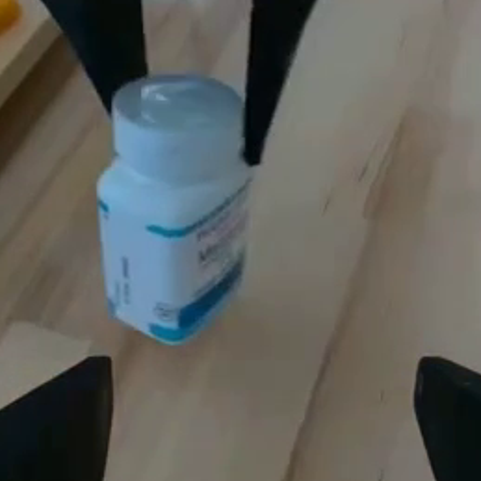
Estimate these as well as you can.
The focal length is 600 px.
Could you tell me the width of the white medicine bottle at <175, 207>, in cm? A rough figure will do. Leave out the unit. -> 5
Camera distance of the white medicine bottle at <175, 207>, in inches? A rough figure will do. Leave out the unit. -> 7
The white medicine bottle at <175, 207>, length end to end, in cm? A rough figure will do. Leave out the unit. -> 9
